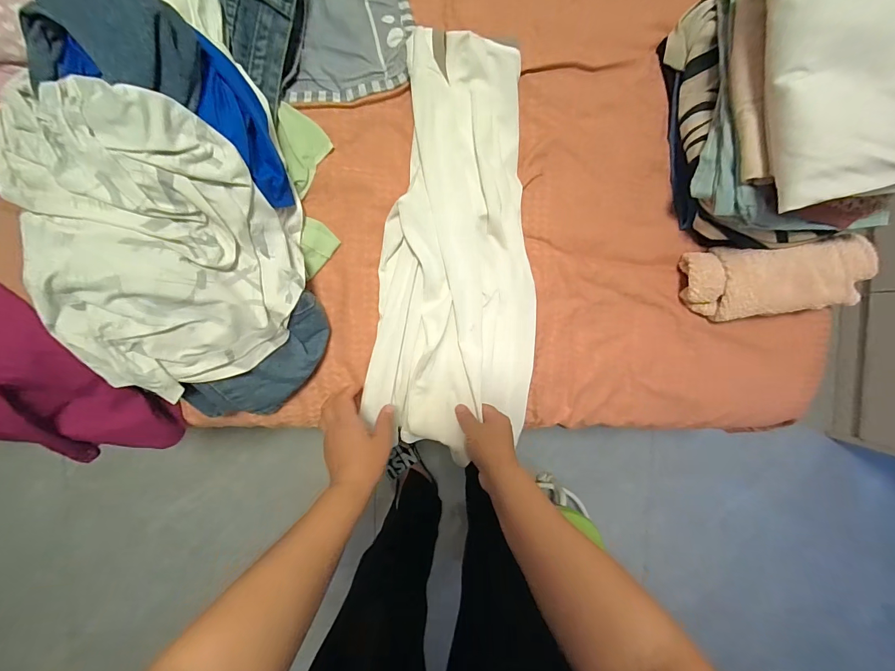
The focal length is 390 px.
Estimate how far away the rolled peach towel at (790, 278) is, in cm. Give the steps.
Edge pixels: (680, 290), (878, 270)
Actual span ~ 28.6 cm
Apparent span = sqrt((878 - 680)**2 + (290 - 270)**2) = 199 px
Depth = focal length * actual span / apparent span = 390 * 28.6 / 199 = 56.1 cm
